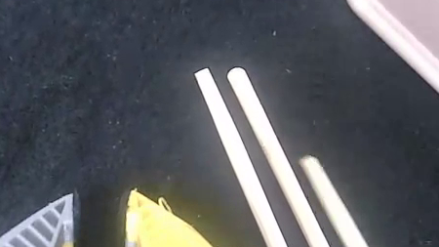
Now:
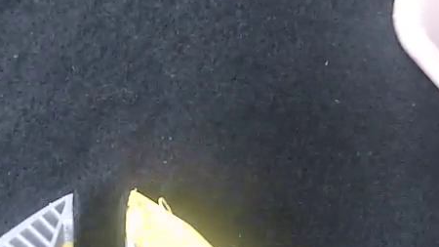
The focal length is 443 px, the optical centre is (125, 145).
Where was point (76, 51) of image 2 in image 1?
[13, 40]
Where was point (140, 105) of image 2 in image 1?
[85, 91]
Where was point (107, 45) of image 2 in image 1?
[45, 32]
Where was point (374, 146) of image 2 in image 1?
[329, 114]
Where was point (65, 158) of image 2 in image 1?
[10, 151]
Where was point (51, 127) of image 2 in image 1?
out of view
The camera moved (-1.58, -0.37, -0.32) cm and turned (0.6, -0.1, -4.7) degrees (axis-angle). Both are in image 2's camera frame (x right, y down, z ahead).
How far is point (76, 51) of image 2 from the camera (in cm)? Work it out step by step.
Same point in image 1: (13, 40)
Lens distortion: small
Corrected for the turn = (13, 40) rotated by (-0.6, 0.1, 4.7) degrees = (23, 36)
Disparity in x = 23 − 76 = -53 px
Pixels from centre = 23 − 125 = -102 px
Depth = (focal length × move right − pixels from centre × move ahead) / disparity = (443 × (-1.58) − (-102) × (-0.32)) / (-53) = (-699.94 − 32.64) / (-53) = -732.58 / (-53) = 13.8 cm
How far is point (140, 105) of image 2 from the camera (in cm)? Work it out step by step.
Same point in image 1: (85, 91)
Lens distortion: small
Corrected for the turn = (85, 91) rotated by (-0.6, 0.1, 4.7) degrees = (90, 93)
Disparity in x = 90 − 140 = -50 px
Pixels from centre = 90 − 125 = -35 px
Depth = (focal length × move right − pixels from centre × move ahead) / disparity = (443 × (-1.58) − (-35) × (-0.32)) / (-50) = (-699.94 − 11.2) / (-50) = -711.14 / (-50) = 14.2 cm
